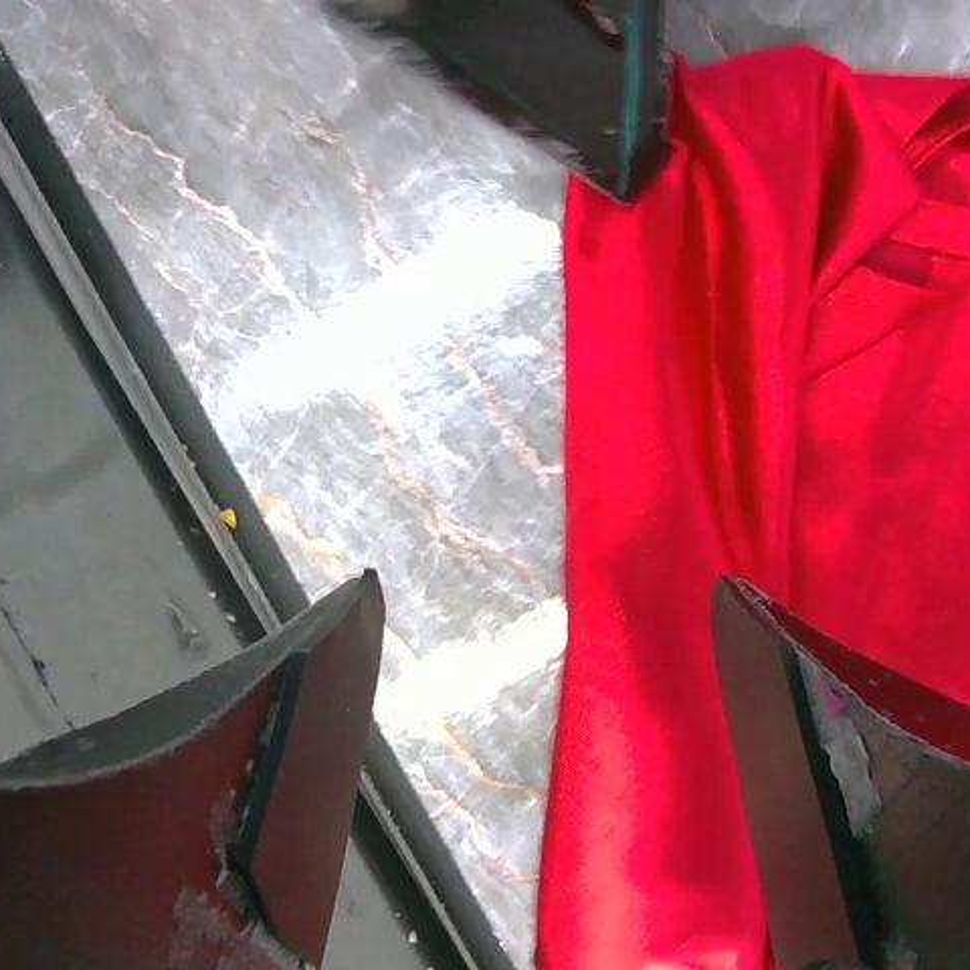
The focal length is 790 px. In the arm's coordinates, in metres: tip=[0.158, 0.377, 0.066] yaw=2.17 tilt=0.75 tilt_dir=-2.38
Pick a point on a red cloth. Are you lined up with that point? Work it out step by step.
Red cloth: at (876, 389)
Going straight down, the gripper lands at: (577, 542)
Offset right in the picture: about 0.071 m
Offset up in the picture: about 0.039 m
Picture right, in the arm's axes = (cos(yaw), sin(yaw)) = (cos(2.17), sin(2.17)) = (-0.564, 0.826)
Picture up, in the arm's axes = (-sin(yaw), cos(yaw)) = (-0.826, -0.564)
Move = offset right * picture right + offset up * picture up = 0.071 * (-0.564, 0.826) + 0.039 * (-0.826, -0.564) = (-0.072, 0.037) m
New position = tip + move = (0.158, 0.377) + (-0.072, 0.037) = (0.086, 0.414) m
Length of the move = sqrt((-0.072)^2 + 0.037^2) = 0.081 m
Lined up (within 0.02 m)? 0.081 >= 0.02, so no
